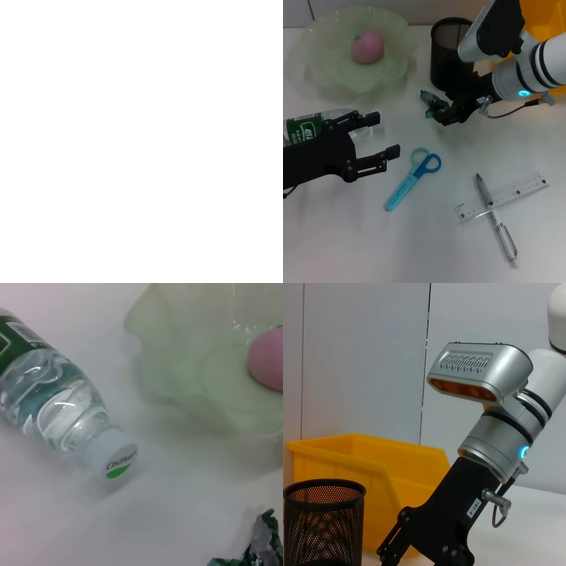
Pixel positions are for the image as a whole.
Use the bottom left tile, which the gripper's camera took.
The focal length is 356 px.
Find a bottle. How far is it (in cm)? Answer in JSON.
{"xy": [48, 395], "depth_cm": 23.4}
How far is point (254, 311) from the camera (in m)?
0.36
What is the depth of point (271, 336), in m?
0.30
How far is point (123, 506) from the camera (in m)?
0.24
